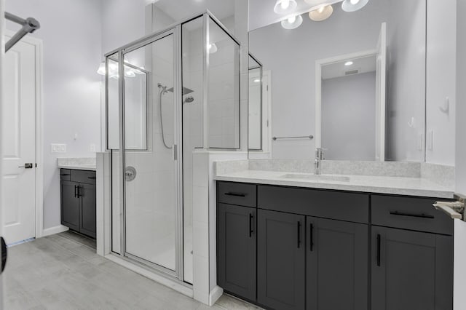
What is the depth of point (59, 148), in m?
2.87
